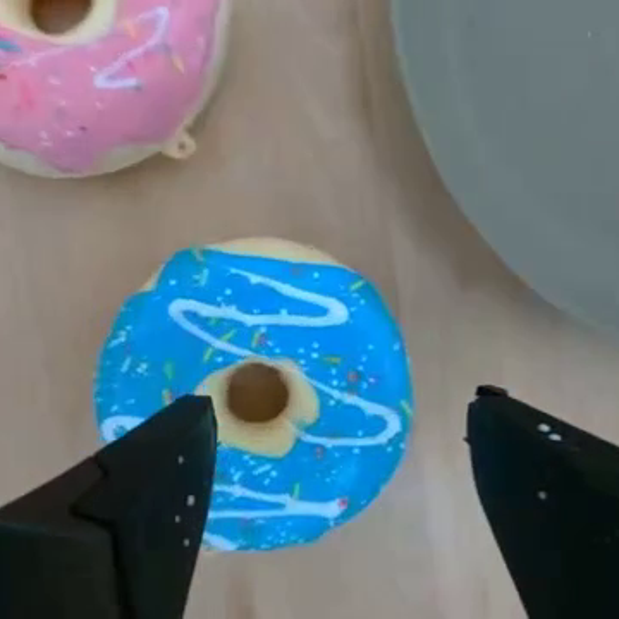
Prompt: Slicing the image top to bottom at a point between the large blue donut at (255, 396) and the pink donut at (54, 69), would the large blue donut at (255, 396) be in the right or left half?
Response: right

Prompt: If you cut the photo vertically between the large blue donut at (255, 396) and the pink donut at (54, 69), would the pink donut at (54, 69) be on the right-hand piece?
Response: no

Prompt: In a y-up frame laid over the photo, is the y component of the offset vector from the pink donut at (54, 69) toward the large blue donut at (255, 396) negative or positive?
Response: negative

